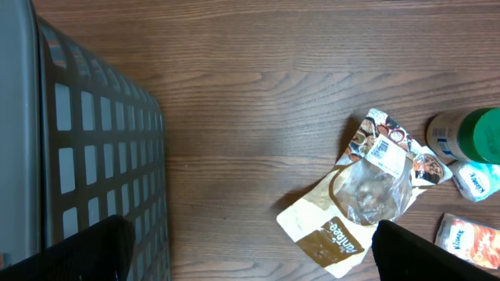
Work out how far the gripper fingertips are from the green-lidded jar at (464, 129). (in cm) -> My estimate: 32.2 centimetres.
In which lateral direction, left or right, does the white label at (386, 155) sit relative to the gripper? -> Right!
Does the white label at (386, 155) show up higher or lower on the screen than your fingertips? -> In the picture, the white label at (386, 155) appears higher than the fingertips.
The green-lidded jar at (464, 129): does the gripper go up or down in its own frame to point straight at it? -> It's down in the gripper's frame.
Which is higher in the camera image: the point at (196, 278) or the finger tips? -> In the camera image, the finger tips appear higher than the point at (196, 278).
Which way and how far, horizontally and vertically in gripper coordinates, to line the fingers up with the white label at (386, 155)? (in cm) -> Move 17.2 centimetres right and 8.5 centimetres down.
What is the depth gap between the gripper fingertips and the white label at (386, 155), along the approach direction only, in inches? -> I'd say 8.3 inches.
